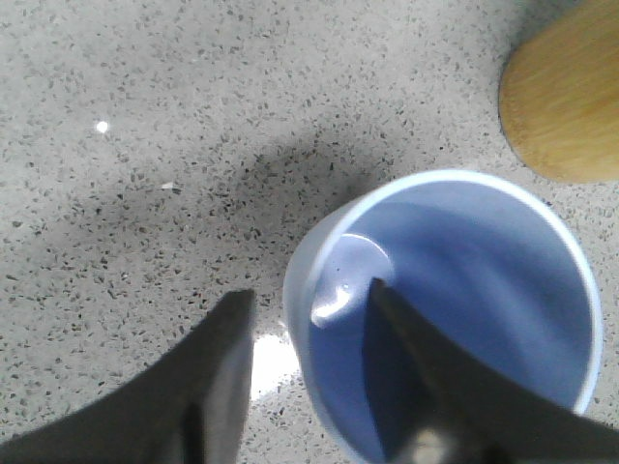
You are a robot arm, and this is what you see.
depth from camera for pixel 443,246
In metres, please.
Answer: 0.170 metres.
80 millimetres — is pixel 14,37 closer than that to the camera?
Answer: No.
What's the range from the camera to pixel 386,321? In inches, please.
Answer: 4.1 inches.
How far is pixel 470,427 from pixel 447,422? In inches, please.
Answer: 0.3 inches.
